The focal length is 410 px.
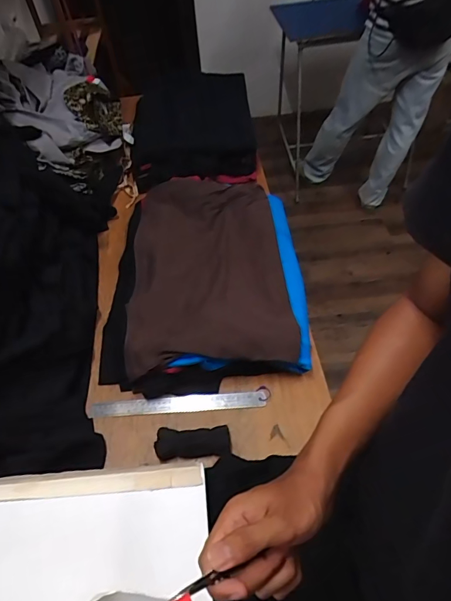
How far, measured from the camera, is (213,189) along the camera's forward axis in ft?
3.388

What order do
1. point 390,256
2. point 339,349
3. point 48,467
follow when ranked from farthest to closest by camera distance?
point 390,256
point 339,349
point 48,467

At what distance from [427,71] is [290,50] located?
79.2 centimetres

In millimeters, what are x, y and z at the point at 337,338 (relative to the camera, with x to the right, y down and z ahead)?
(462, 153, 1728)

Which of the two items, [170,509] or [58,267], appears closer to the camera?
[170,509]

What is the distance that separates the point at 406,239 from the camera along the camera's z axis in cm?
208.5

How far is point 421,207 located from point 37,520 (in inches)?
21.84

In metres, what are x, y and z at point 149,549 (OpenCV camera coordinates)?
(-0.090, 0.295, 0.494)

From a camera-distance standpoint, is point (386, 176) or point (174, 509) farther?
point (386, 176)

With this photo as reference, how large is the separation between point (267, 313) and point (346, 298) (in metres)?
1.142

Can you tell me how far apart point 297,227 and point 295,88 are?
1069 millimetres

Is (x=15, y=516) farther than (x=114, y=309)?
No

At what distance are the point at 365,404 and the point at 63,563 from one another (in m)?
0.392

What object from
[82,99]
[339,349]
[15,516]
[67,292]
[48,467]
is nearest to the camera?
[15,516]

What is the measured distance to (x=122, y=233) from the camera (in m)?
1.040

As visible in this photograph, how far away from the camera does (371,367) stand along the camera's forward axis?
44.7cm

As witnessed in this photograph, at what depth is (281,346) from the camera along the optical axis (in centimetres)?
75.0

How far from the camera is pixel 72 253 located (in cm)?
86.4

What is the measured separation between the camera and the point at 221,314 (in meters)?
0.816

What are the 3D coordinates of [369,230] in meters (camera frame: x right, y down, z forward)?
(0.740, -0.367, 2.138)

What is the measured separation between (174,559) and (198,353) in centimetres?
32.6

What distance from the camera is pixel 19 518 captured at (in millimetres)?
505

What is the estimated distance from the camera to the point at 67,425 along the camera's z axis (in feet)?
2.347
